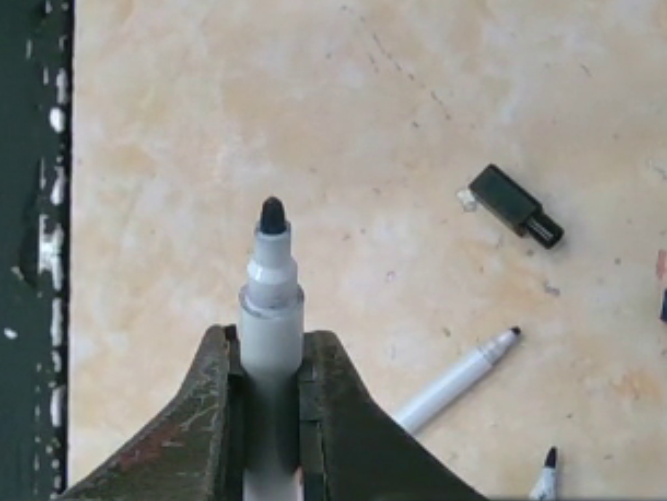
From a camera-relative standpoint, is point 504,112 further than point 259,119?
No

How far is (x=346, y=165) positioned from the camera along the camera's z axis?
0.323 m

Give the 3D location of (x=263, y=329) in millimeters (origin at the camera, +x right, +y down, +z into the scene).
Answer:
(-9, 11, 115)

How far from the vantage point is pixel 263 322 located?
0.377 feet

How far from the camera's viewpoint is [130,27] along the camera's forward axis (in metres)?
0.374

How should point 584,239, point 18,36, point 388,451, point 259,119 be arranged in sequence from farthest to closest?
point 18,36 → point 259,119 → point 584,239 → point 388,451

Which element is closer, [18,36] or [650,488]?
[650,488]

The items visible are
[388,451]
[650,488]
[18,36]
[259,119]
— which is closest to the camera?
[388,451]

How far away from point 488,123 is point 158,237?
13.5cm

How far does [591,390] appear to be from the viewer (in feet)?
0.905

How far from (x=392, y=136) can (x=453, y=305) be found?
0.068 meters

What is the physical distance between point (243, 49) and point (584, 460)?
20.5 centimetres

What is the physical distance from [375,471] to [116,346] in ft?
0.860

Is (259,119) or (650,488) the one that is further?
(259,119)

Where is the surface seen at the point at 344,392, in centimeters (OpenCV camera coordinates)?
(0.1, 1.8, 11.2)

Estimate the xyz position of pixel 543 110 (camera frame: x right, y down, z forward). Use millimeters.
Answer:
(74, -50, 306)

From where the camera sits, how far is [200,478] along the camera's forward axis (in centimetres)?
8.5

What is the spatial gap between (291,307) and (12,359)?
26.3 centimetres

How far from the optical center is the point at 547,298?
288 mm

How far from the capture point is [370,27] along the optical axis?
0.337 m

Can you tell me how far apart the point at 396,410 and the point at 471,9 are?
5.99 inches

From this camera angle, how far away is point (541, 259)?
292 millimetres

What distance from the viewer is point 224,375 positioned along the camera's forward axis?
118mm
